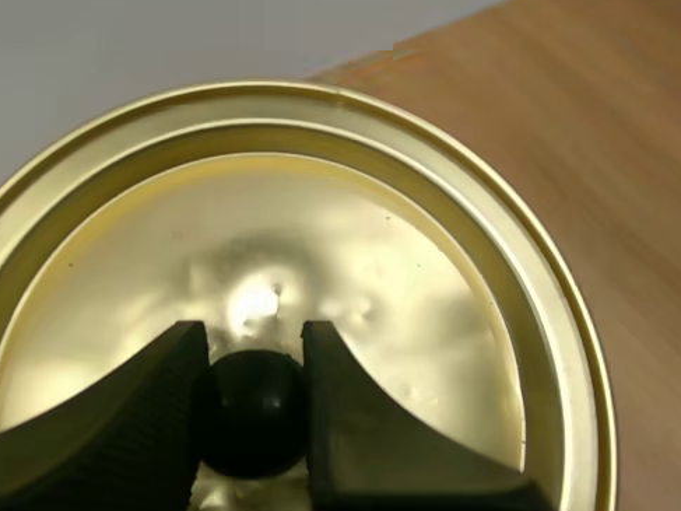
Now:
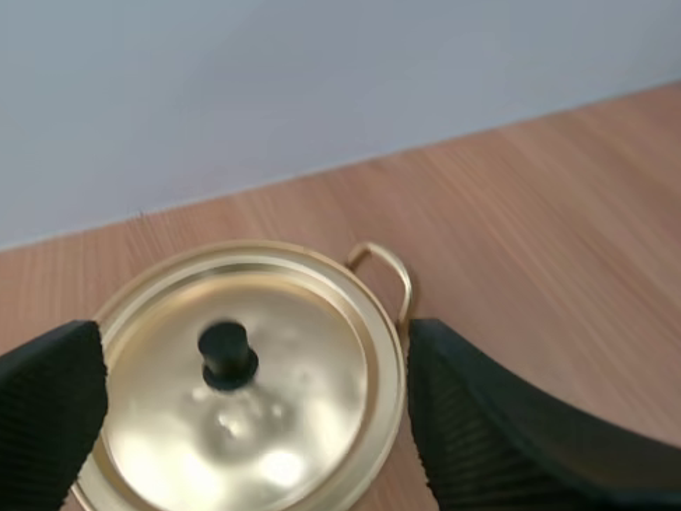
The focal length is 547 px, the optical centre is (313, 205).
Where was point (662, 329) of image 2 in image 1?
[603, 231]
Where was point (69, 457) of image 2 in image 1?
on the gripper
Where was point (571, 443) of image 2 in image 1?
on the gripper
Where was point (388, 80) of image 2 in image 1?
out of view
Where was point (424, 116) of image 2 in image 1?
[362, 28]
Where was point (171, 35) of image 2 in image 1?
out of view
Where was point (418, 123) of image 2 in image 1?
[357, 36]
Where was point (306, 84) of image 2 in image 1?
[241, 11]
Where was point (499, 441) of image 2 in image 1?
on the gripper
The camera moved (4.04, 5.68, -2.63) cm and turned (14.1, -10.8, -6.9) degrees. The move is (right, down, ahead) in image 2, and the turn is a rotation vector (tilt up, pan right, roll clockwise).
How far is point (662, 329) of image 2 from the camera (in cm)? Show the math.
In image 1: (603, 231)
Lens distortion: small
Corrected for the turn = (603, 231) rotated by (-14.1, 10.8, 6.9) degrees = (759, 434)
Shift in y = 434 - 329 = 105 px
Pixels from centre = 434 - 205 = 229 px
Depth = (focal length * move down - pixels from centre * move ahead) / shift = (547 * 5.68 - 229 * (-2.63)) / 105 = (3106.96 - (-602.27)) / 105 = 3709.23 / 105 = 35.3 cm
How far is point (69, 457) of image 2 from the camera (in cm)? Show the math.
In image 1: it moves with the camera, so can't triangulate
Depth: about 10.2 cm
